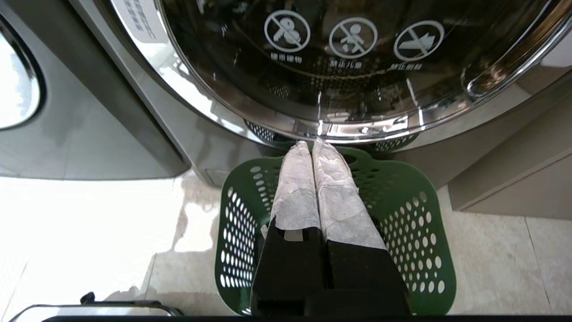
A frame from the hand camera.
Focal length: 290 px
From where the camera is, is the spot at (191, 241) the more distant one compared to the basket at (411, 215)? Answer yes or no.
Yes
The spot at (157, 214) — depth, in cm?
82.8 cm
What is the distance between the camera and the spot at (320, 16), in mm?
316 mm
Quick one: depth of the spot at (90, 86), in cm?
49.1 cm
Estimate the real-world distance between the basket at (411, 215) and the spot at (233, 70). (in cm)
45.5 cm
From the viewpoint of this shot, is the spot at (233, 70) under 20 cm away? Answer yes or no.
No
